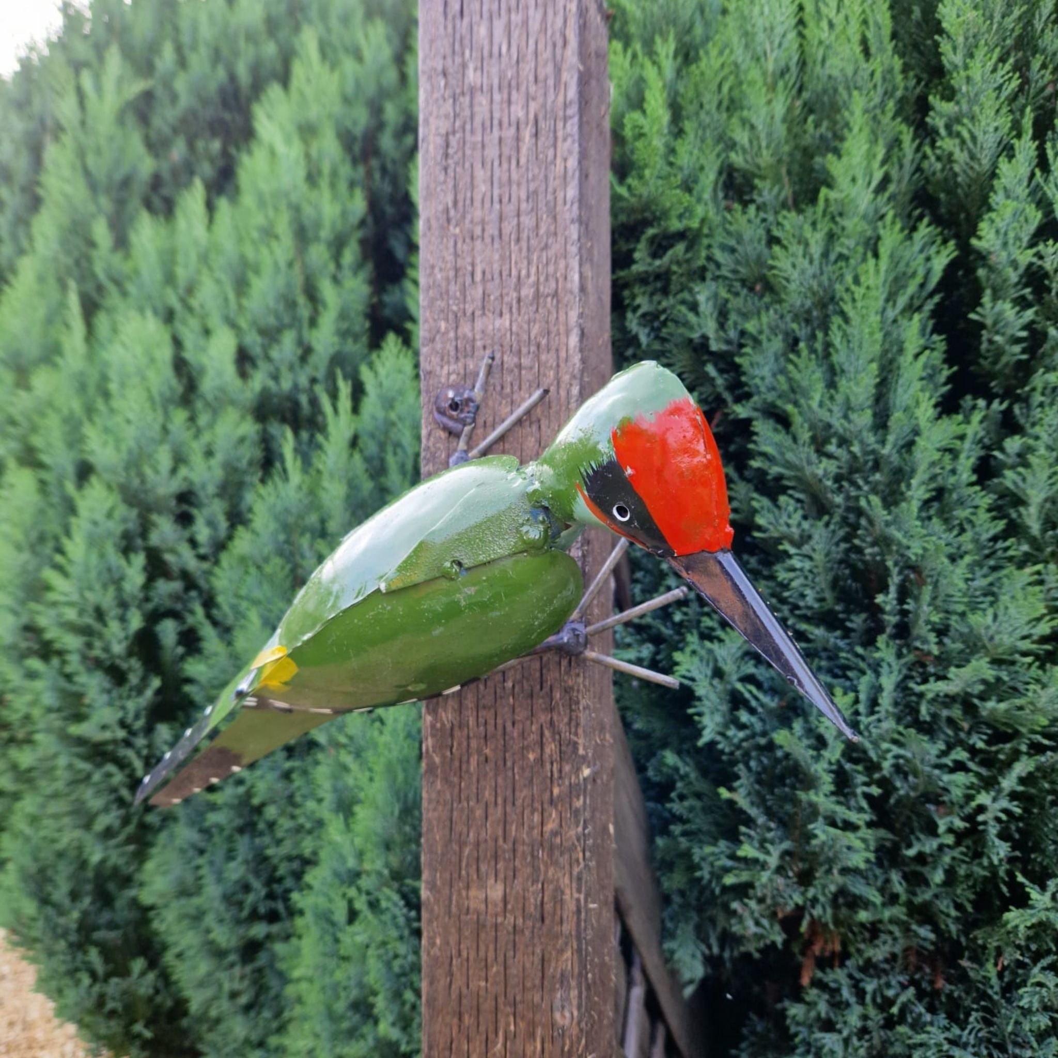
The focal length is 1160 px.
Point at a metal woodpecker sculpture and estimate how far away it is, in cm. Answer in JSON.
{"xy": [490, 577], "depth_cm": 47.9}
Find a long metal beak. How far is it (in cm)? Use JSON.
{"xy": [756, 623], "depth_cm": 45.1}
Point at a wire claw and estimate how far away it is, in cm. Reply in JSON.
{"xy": [637, 610], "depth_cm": 54.4}
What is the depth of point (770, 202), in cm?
74.8
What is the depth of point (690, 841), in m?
0.714
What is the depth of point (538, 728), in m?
0.551
